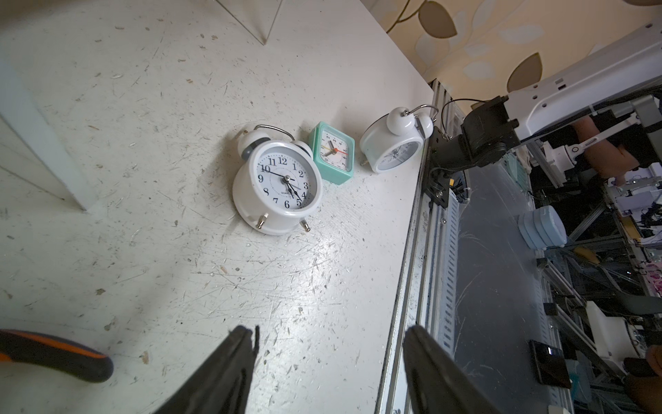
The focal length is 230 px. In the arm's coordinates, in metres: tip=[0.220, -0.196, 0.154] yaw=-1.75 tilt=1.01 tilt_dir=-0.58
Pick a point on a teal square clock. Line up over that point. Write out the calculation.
Teal square clock: pixel (332, 145)
Where the gripper would land: (243, 327)
Gap right in the image: about 0.078 m
Gap up in the image: about 0.202 m
Image right, in the arm's axes = (cos(yaw), sin(yaw)) = (cos(-1.75), sin(-1.75)) = (-0.178, -0.984)
Image up, in the arm's axes = (-sin(yaw), cos(yaw)) = (0.984, -0.178)
Move = gap right * image right + gap up * image up = 0.078 * (-0.178, -0.984) + 0.202 * (0.984, -0.178) = (0.185, -0.113) m
Goal = tip + move = (0.220, -0.196) + (0.185, -0.113) = (0.405, -0.309) m
Distance to move = sqrt(0.185^2 + (-0.113)^2) = 0.217 m
Lined up before the move (within 0.02 m)? 0.217 >= 0.02, so no
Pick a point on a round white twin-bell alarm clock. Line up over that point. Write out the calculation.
Round white twin-bell alarm clock: pixel (394, 138)
Where the gripper would land: (243, 327)
Gap right in the image: about 0.146 m
Gap up in the image: about 0.209 m
Image right, in the arm's axes = (cos(yaw), sin(yaw)) = (cos(-1.75), sin(-1.75)) = (-0.178, -0.984)
Image up, in the arm's axes = (-sin(yaw), cos(yaw)) = (0.984, -0.178)
Move = gap right * image right + gap up * image up = 0.146 * (-0.178, -0.984) + 0.209 * (0.984, -0.178) = (0.180, -0.181) m
Goal = tip + move = (0.220, -0.196) + (0.180, -0.181) = (0.400, -0.377) m
Distance to move = sqrt(0.180^2 + (-0.181)^2) = 0.255 m
Lined up before the move (within 0.02 m)? 0.255 >= 0.02, so no
